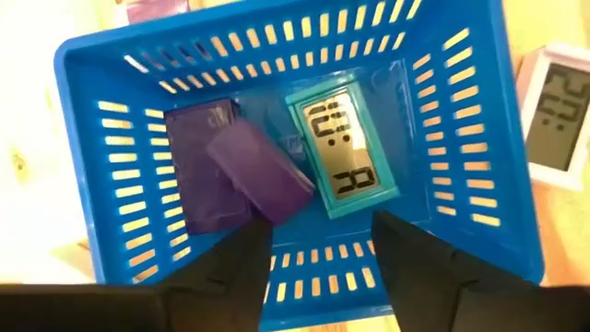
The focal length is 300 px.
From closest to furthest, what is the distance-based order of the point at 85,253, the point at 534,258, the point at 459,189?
the point at 534,258, the point at 459,189, the point at 85,253

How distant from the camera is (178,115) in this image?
13.8 centimetres

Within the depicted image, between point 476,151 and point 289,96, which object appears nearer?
point 476,151

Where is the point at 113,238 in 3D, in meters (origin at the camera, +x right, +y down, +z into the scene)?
(-0.068, 0.026, 0.110)

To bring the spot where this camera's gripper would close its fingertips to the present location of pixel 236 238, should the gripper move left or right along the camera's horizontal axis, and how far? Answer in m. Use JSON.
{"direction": "left", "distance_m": 0.027}

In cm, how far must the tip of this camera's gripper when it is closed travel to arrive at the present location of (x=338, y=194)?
3.2

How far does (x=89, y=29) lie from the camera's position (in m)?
0.16

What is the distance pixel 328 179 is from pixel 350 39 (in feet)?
0.20

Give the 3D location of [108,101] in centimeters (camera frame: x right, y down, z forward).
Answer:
(-7.5, -2.6, 11.7)

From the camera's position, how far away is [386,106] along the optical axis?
0.15 metres

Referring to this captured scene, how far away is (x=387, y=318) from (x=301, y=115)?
0.11m

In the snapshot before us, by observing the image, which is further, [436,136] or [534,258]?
[436,136]

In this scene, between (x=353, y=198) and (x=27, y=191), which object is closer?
(x=353, y=198)

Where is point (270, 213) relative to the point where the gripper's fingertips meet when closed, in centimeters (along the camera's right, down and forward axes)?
(-2.1, -0.2, 0.7)

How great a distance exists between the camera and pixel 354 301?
0.10 meters

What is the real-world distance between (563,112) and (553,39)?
39 mm

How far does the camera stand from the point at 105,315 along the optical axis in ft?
0.12

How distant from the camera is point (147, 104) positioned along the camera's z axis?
13.6 cm

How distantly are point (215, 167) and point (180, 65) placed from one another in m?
0.05

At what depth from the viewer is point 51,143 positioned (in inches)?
6.40

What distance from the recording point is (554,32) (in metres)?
0.14

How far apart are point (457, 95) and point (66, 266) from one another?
19.3 centimetres

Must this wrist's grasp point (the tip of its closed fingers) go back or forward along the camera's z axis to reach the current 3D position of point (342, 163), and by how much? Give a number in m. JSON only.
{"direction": "forward", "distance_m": 0.029}

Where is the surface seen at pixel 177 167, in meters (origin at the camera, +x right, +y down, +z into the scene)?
(-0.057, -0.001, 0.140)

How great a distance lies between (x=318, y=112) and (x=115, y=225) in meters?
0.10

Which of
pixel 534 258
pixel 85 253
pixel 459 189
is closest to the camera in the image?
pixel 534 258

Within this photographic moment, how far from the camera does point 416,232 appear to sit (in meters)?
0.08
